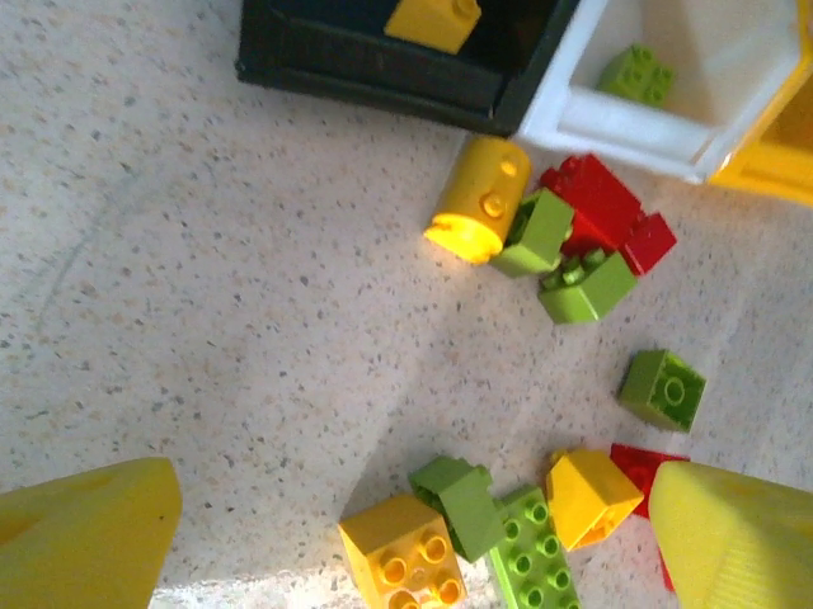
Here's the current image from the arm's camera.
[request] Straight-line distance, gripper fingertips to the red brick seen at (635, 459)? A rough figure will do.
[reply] 195 millimetres
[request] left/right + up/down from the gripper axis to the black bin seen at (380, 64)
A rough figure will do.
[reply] 14 millimetres left / 69 millimetres up
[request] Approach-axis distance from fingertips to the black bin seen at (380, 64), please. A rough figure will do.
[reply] 145 millimetres
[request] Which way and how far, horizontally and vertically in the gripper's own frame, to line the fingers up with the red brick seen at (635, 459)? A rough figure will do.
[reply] 111 millimetres right / 108 millimetres down
